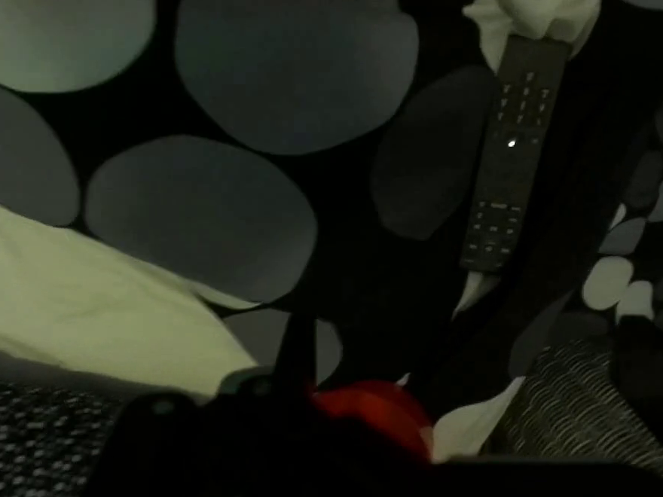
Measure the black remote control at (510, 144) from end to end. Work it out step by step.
Real size ≈ 15.7 cm
Edge pixels: (476, 270), (540, 40)
Size in the image = √((540 − 476)² + (270 − 40)²) = 239 px
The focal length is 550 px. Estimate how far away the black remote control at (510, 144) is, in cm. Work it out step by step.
Distance = focal length × real size ÷ size in the image = 550 × 15.7 ÷ 239 = 36.1 cm
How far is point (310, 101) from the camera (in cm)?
29.2
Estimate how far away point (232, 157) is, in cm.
29.6
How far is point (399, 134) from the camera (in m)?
0.322
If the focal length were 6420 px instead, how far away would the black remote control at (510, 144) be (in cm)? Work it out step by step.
Distance = focal length × real size ÷ size in the image = 6420 × 15.7 ÷ 239 = 421.7 cm
